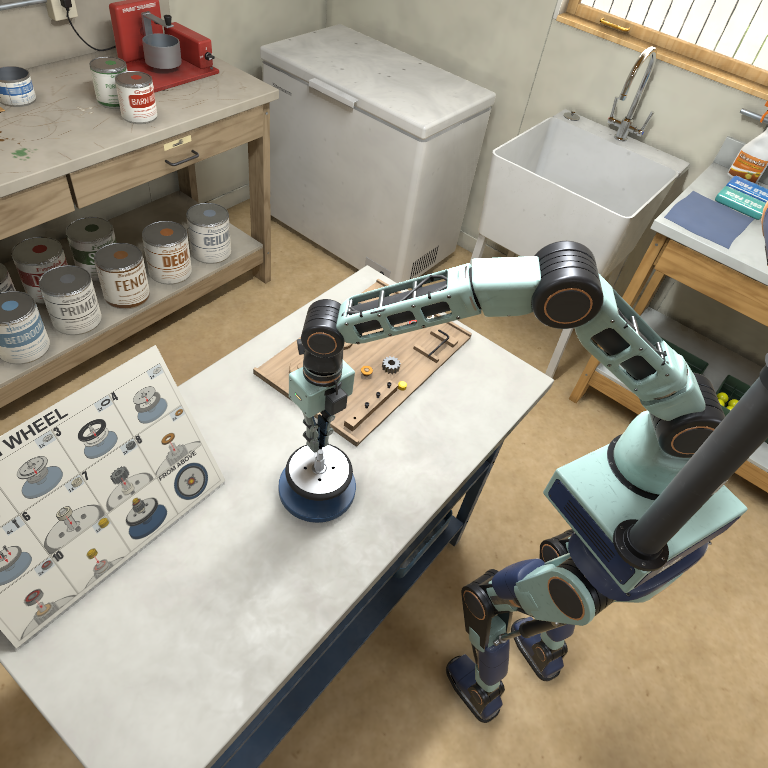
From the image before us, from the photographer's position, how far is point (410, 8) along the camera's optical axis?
9.217ft

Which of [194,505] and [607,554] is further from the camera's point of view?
[194,505]

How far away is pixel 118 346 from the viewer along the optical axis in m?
2.557

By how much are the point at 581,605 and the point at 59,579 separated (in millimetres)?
902

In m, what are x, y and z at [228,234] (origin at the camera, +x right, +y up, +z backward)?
(-0.649, 0.624, -2.607)

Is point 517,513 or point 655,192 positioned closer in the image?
point 517,513

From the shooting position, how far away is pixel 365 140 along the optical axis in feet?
8.438

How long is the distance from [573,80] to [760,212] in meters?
0.936

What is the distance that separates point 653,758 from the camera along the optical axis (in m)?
1.773

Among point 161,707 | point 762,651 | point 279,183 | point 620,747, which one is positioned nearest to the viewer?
point 161,707

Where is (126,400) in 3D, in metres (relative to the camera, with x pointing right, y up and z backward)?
(-0.429, -0.027, -1.041)

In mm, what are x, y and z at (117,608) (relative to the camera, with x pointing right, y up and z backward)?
(-438, -369, -1026)

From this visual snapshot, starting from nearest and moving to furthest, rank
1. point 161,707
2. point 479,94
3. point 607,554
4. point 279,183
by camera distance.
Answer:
point 161,707 < point 607,554 < point 479,94 < point 279,183

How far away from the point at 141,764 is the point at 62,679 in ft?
0.591

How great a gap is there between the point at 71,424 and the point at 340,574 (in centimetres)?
51.4

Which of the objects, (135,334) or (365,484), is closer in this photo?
(365,484)

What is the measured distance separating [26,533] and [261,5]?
265.1 cm

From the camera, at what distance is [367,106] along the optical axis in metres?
2.468

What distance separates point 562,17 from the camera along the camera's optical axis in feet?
7.935

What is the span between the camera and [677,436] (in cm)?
98.7

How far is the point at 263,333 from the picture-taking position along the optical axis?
58.84 inches

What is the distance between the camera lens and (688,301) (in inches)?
106.68

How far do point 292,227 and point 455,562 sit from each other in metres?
1.900
